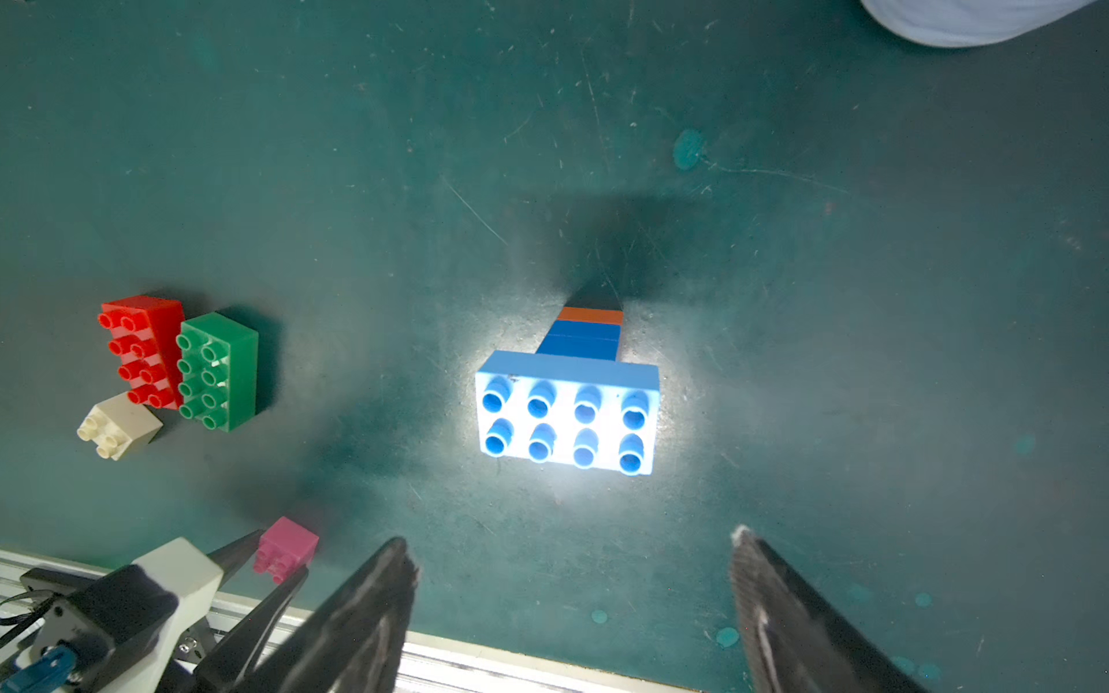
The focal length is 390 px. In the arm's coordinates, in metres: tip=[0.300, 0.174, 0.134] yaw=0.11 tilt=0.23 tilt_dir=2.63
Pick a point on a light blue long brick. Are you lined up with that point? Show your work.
Light blue long brick: pixel (567, 414)
Going straight down, the gripper lands at: (582, 460)
Offset right in the picture: about -0.006 m
Offset up in the picture: about 0.016 m
Picture right, in the arm's axes = (cos(yaw), sin(yaw)) = (cos(0.11), sin(0.11)) = (0.994, 0.110)
Picture up, in the arm's axes = (-sin(yaw), cos(yaw)) = (-0.110, 0.994)
Move = offset right * picture right + offset up * picture up = -0.006 * (0.994, 0.110) + 0.016 * (-0.110, 0.994) = (-0.008, 0.015) m
Target = tip + move = (0.300, 0.174) + (-0.008, 0.015) = (0.292, 0.189) m
Distance to move = sqrt((-0.008)^2 + 0.015^2) = 0.017 m
Lined up (within 0.02 m)? 0.017 < 0.02, so yes
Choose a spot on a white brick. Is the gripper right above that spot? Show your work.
White brick: pixel (119, 426)
Going straight down, the gripper lands at: (582, 460)
Offset right in the picture: about -0.342 m
Offset up in the picture: about -0.065 m (measured parallel to the ground, though from here the point appears above the landing spot)
Picture right, in the arm's axes = (cos(yaw), sin(yaw)) = (cos(0.11), sin(0.11)) = (0.994, 0.110)
Picture up, in the arm's axes = (-sin(yaw), cos(yaw)) = (-0.110, 0.994)
Move = offset right * picture right + offset up * picture up = -0.342 * (0.994, 0.110) + (-0.065) * (-0.110, 0.994) = (-0.333, -0.102) m
Target = tip + move = (0.300, 0.174) + (-0.333, -0.102) = (-0.033, 0.072) m
Distance to move = sqrt((-0.333)^2 + (-0.102)^2) = 0.348 m
Lined up (within 0.02 m)? 0.348 >= 0.02, so no
